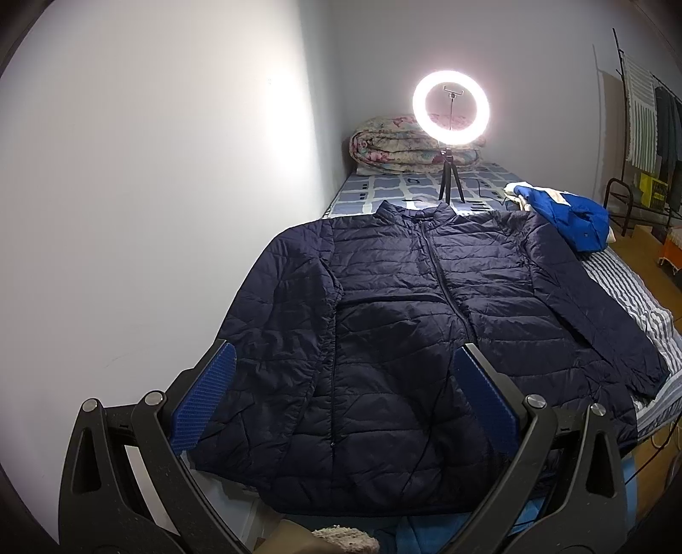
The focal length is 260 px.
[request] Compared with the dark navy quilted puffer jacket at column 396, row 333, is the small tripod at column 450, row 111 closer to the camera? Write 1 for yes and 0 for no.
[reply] 0
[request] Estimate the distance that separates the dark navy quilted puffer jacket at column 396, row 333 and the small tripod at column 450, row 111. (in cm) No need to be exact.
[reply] roughly 71 cm
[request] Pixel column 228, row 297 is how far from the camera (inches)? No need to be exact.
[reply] roughly 16 in
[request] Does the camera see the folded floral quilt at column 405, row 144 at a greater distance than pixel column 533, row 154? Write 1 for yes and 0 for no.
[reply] 0
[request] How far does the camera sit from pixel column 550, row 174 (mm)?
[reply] roughly 1456 mm
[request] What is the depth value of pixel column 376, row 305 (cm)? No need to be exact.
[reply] roughly 42 cm
